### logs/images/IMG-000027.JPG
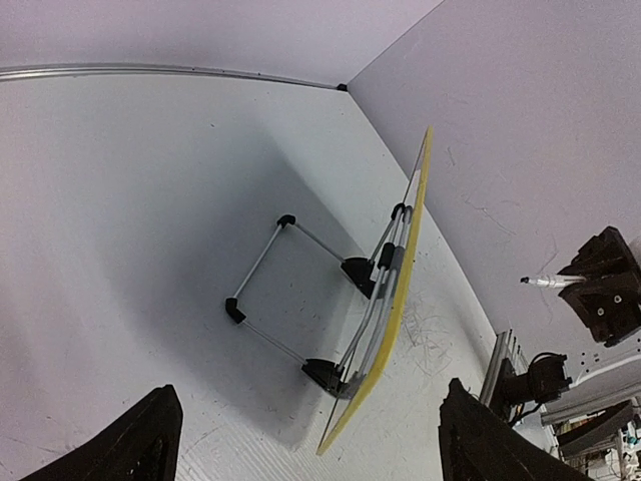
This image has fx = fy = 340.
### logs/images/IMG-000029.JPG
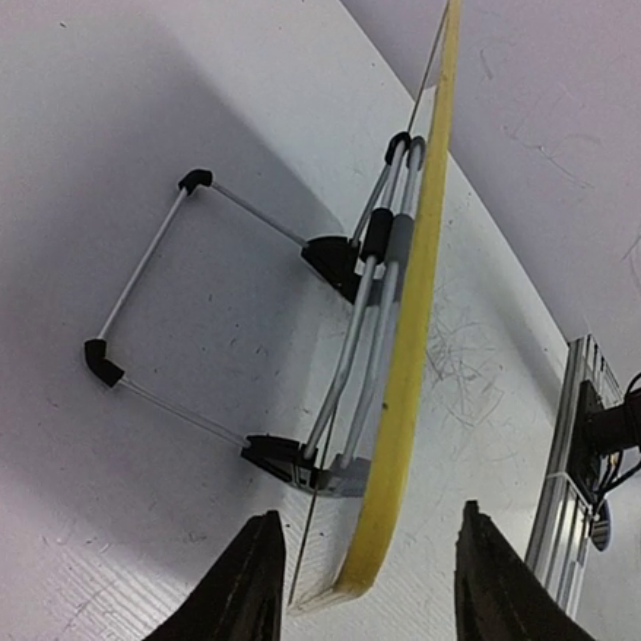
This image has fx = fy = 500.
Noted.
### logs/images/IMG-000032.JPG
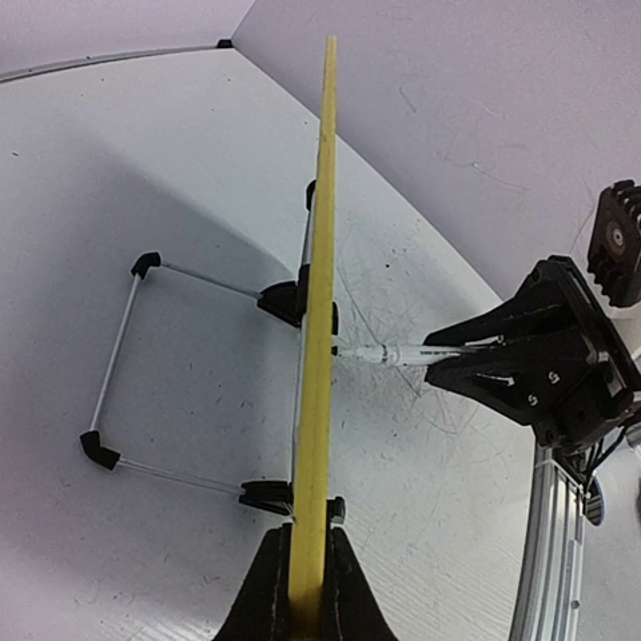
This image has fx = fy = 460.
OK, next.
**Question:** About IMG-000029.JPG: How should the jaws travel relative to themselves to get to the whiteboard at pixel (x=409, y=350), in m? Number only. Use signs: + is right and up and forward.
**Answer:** (0.006, 0.039, 0.011)

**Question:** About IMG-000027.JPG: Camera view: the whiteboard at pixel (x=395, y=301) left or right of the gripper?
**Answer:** right

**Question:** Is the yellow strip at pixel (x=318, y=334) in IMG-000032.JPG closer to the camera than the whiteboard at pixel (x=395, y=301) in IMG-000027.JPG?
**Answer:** Yes

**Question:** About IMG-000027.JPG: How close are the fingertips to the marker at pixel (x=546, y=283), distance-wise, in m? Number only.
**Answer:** 0.225

